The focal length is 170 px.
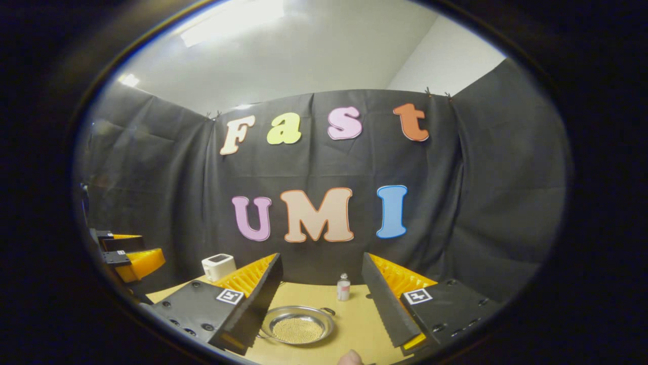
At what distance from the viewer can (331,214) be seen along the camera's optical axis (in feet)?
2.67

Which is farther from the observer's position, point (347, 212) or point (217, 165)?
point (217, 165)

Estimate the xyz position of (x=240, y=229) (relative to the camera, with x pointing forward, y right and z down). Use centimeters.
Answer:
(86.8, -51.5, 29.8)

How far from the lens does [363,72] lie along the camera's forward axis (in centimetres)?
155.2

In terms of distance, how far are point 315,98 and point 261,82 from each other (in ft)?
4.44

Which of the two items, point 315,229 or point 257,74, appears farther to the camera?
point 257,74

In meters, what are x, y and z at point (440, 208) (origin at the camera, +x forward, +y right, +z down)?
(0.750, 0.654, 0.144)

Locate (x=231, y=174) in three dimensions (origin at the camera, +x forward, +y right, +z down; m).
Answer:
(0.909, -0.597, -0.087)

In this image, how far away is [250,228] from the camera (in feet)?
2.82

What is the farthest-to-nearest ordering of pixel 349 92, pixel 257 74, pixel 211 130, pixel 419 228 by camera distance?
pixel 257 74 > pixel 211 130 > pixel 349 92 > pixel 419 228

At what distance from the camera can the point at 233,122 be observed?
3.116 ft

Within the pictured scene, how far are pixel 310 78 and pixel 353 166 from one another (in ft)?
5.54

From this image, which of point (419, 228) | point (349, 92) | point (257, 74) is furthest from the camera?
point (257, 74)

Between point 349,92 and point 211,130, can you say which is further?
point 211,130

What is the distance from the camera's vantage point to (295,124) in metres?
0.88

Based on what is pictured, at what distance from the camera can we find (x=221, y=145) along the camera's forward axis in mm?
946

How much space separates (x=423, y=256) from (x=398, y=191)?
1.548 ft

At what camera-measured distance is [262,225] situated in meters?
0.85

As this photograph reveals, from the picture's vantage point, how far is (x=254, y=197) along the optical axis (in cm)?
87.3

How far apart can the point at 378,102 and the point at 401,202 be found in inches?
26.95

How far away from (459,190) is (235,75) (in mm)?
2572

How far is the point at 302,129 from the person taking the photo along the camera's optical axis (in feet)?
2.85

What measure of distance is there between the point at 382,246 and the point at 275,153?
825 mm
